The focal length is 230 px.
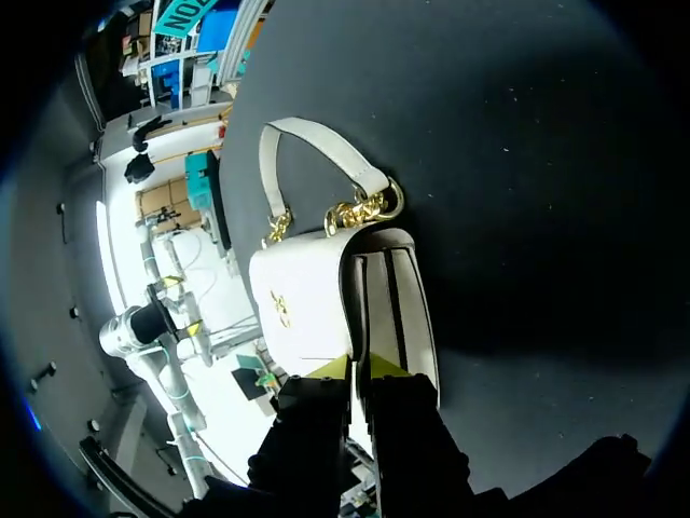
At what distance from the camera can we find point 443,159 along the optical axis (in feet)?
0.278

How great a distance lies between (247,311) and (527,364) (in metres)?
3.229

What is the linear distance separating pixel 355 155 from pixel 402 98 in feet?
0.138

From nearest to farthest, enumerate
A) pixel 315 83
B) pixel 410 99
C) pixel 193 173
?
pixel 410 99 < pixel 315 83 < pixel 193 173

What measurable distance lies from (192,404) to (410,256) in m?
0.907

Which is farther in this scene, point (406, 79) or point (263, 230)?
point (263, 230)

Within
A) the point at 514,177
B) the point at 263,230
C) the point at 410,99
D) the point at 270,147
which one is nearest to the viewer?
the point at 514,177

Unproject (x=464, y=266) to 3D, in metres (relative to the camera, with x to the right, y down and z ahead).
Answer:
(0.048, -0.001, 0.094)

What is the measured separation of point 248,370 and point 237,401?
68.6 cm

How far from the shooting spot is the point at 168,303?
1171 mm

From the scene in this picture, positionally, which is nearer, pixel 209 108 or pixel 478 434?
pixel 478 434

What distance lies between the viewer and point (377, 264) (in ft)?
0.371

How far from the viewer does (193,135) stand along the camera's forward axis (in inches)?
89.98

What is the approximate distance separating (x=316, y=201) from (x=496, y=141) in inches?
5.59

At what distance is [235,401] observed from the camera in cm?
273.8

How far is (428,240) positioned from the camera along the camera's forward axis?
10.6 centimetres

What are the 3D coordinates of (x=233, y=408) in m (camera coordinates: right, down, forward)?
(-1.947, 2.214, 2.696)

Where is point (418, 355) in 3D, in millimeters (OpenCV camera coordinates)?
(35, 50, 119)

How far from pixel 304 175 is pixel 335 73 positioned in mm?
91

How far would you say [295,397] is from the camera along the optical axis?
0.073m

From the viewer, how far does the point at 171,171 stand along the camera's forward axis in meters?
2.196

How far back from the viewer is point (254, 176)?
11.91 inches

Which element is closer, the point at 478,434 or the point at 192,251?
the point at 478,434
